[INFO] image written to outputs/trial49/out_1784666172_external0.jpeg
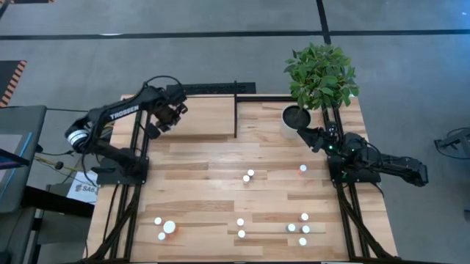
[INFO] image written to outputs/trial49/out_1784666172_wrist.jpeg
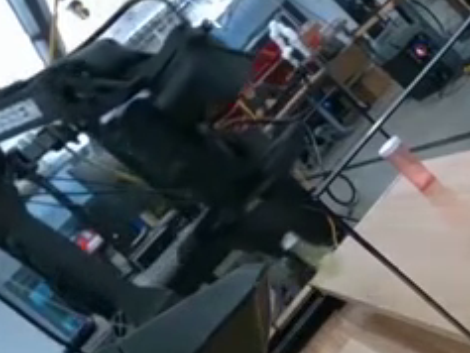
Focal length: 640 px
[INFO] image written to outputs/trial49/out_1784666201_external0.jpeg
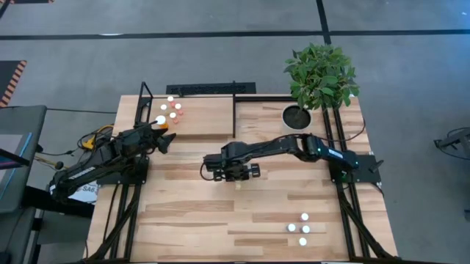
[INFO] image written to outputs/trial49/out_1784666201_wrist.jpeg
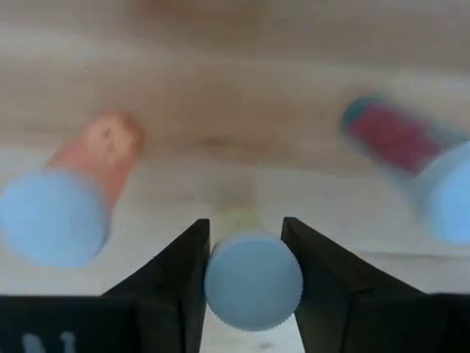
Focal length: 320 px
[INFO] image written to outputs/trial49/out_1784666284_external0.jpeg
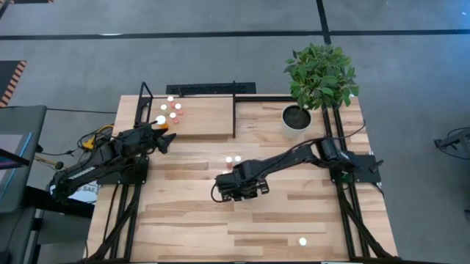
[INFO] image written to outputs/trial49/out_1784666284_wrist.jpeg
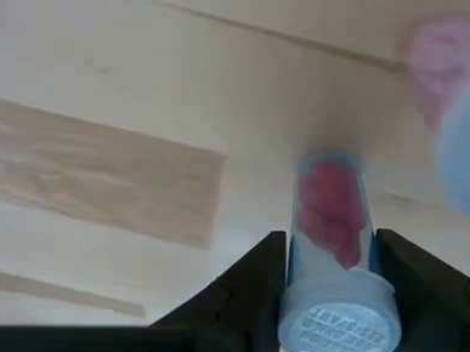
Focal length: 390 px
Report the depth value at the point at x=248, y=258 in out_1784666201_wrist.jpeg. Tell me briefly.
Close to 7.9 cm.

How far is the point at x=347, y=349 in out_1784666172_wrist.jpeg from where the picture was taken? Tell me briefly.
Approximately 65.1 cm.

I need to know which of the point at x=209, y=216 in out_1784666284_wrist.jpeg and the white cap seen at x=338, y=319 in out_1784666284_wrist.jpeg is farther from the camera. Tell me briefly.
The point at x=209, y=216 in out_1784666284_wrist.jpeg, I'd say.

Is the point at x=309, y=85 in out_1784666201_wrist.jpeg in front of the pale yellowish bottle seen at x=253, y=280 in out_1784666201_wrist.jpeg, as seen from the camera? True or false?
false

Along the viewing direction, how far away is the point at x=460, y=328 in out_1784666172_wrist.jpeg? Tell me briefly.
39.0 cm or so.

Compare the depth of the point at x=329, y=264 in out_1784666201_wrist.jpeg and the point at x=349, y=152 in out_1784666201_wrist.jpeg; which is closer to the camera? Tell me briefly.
I'd say the point at x=329, y=264 in out_1784666201_wrist.jpeg.

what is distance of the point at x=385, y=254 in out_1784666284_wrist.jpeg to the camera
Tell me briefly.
I'd say 8.8 cm.

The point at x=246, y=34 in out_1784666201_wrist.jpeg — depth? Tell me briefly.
Close to 11.3 cm.

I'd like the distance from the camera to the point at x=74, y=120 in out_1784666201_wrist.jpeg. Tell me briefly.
Depth: 11.9 cm.

